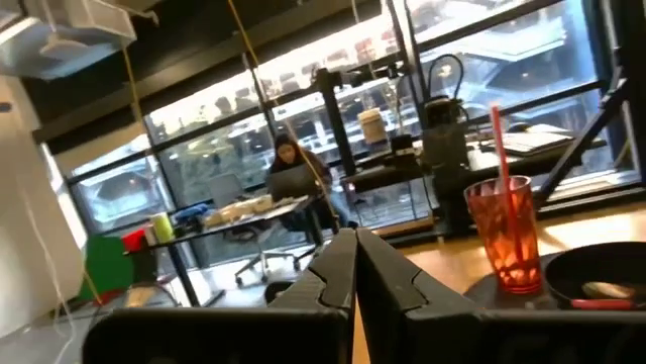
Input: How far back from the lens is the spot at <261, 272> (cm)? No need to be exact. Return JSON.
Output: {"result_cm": 328}
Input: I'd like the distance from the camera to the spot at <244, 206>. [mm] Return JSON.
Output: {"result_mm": 2532}
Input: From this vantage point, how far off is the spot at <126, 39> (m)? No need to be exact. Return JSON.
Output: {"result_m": 3.68}
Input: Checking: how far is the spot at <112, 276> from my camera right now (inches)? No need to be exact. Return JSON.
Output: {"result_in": 138}
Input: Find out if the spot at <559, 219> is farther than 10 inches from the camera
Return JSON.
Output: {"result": true}
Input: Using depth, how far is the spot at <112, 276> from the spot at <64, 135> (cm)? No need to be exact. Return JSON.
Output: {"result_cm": 205}
